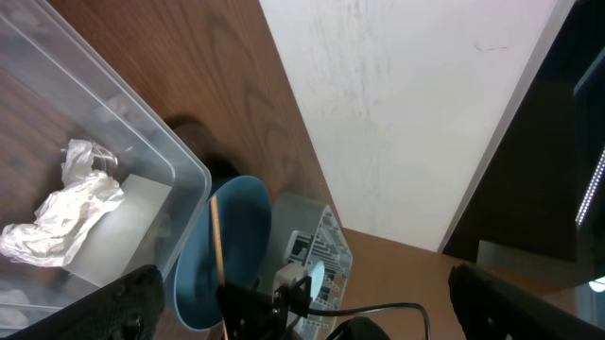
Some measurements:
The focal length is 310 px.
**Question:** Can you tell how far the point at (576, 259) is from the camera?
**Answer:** ~90 centimeters

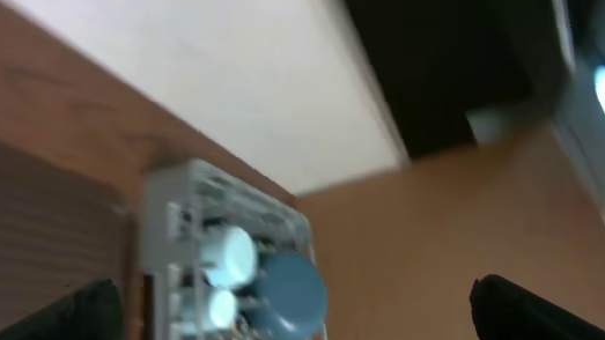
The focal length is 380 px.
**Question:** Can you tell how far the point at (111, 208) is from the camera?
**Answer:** ~54 centimeters

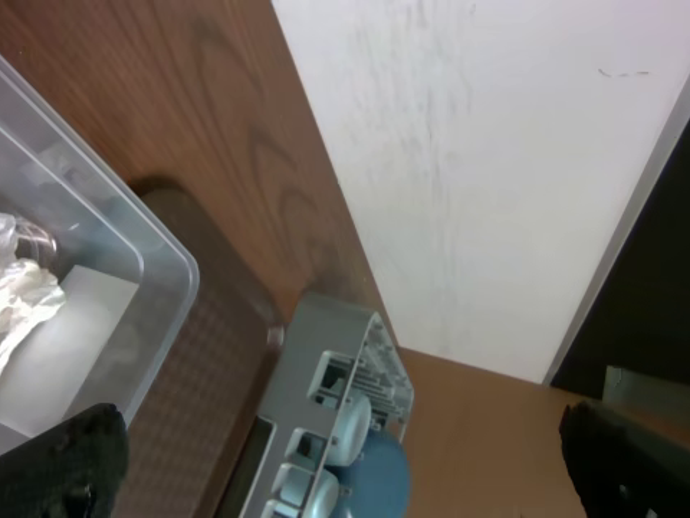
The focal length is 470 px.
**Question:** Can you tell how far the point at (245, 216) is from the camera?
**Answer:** ~46 centimeters

